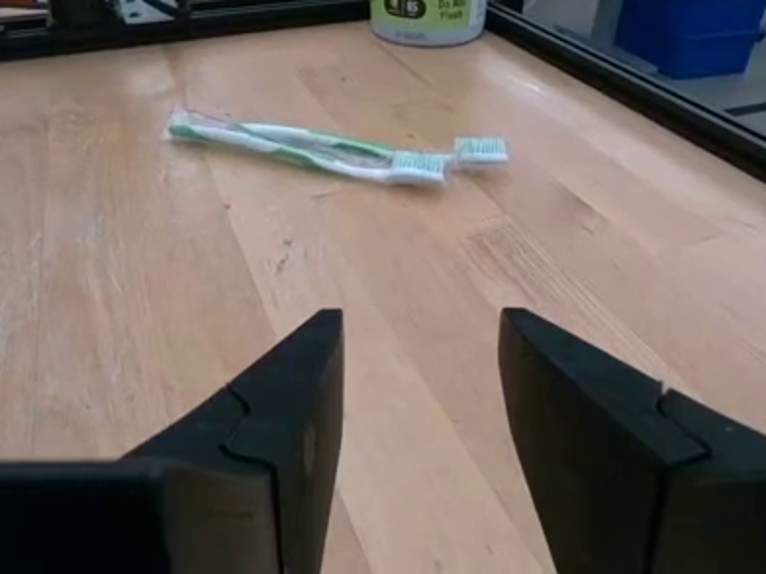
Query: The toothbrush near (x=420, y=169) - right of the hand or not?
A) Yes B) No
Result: A
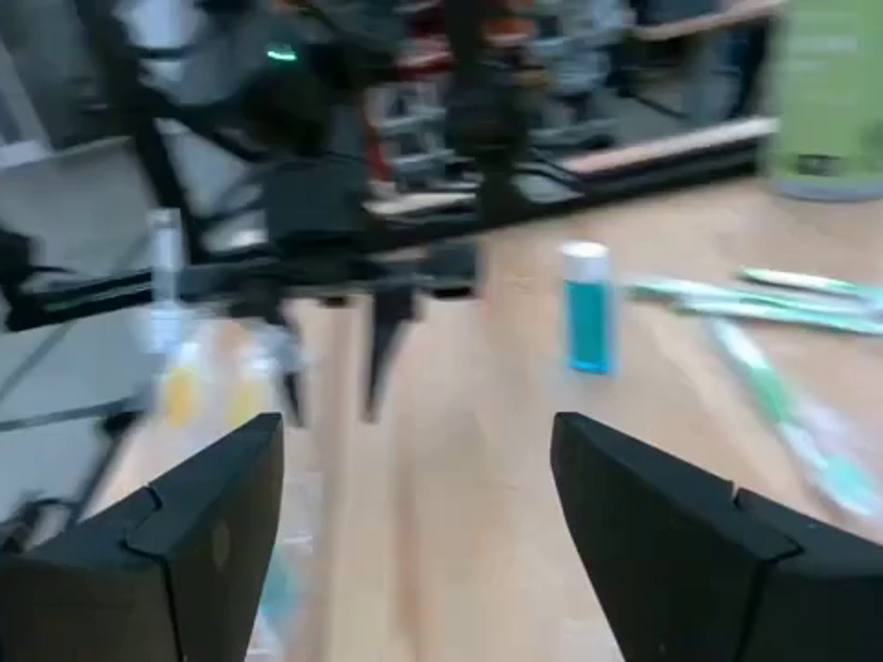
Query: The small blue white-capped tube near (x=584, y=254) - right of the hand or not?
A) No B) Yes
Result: B
